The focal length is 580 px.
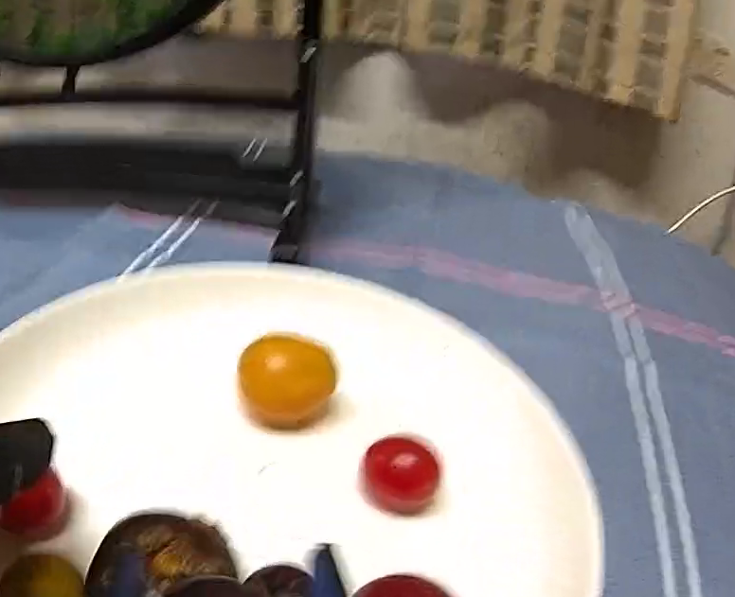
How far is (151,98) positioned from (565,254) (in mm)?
313

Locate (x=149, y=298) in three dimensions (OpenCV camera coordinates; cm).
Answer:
(-10.4, -0.2, 26.8)

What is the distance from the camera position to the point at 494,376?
25.5 cm

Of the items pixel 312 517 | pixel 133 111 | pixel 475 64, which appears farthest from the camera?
pixel 133 111

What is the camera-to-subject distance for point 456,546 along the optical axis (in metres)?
0.199

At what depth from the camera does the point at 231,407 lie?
0.244 meters

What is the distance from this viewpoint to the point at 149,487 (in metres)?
0.198

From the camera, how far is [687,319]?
37.3cm

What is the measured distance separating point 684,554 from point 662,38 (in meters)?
0.801

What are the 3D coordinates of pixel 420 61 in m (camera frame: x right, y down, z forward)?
(0.106, -0.406, 0.940)

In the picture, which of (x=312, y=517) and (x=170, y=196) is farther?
(x=170, y=196)

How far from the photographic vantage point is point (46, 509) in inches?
6.26

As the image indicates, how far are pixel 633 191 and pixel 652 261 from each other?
599mm

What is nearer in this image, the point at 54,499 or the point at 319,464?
the point at 54,499

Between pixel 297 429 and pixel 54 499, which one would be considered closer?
pixel 54 499

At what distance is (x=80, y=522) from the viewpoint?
177 mm

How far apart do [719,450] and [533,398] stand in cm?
12.6

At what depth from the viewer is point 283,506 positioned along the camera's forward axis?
8.00 inches

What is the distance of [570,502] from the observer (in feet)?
0.651

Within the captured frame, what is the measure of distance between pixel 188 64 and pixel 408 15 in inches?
16.03

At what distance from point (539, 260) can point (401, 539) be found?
0.263 m

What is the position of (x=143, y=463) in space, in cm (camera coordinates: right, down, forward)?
(-8.7, 6.3, 20.8)

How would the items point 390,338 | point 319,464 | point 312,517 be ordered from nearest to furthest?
point 312,517, point 319,464, point 390,338
